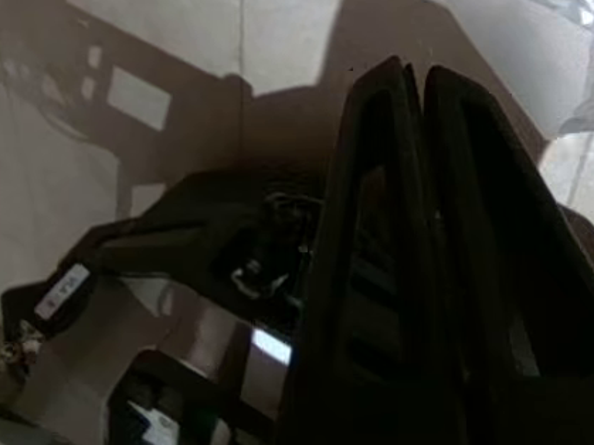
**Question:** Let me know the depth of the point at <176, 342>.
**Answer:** 26.0 inches

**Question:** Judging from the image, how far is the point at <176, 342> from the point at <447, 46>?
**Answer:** 11.6 inches

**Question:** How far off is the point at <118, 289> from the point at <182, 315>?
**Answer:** 2.0 inches

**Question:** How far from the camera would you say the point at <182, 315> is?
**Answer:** 24.9 inches

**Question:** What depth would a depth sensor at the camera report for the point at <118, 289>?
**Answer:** 25.4 inches

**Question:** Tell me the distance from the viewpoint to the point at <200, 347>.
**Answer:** 25.4 inches

